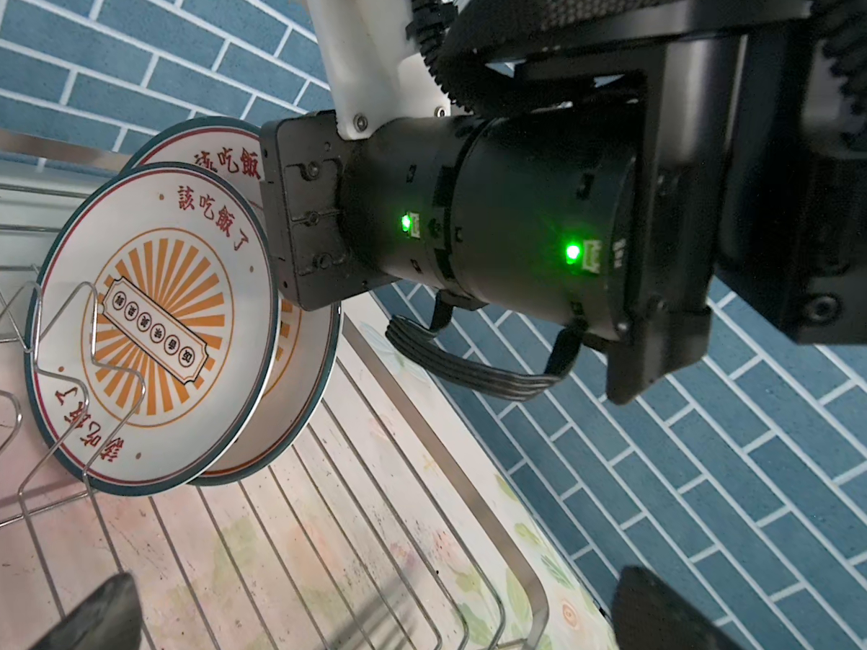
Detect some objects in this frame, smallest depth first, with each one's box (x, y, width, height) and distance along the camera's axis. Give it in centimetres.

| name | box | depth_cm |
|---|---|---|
| white plate | [124, 117, 217, 368] | 28.3 |
| white plate | [27, 164, 252, 331] | 29.3 |

